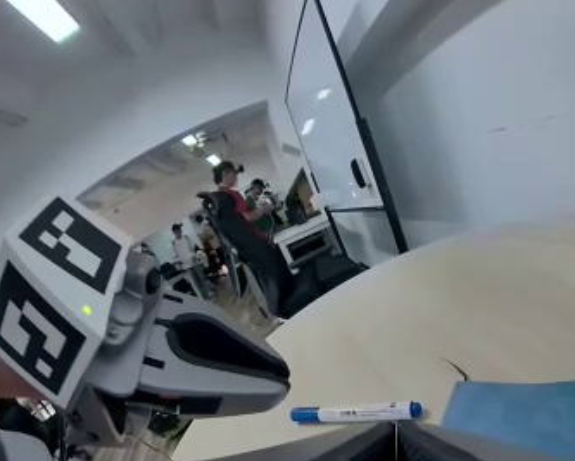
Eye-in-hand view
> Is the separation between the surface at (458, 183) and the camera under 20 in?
no
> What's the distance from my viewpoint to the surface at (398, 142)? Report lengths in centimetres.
132.0 cm
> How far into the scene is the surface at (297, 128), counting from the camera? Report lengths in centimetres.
208.8 cm
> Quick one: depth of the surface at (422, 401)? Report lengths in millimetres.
185 mm
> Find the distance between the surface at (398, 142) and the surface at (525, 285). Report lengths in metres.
1.227 m
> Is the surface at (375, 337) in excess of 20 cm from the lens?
yes
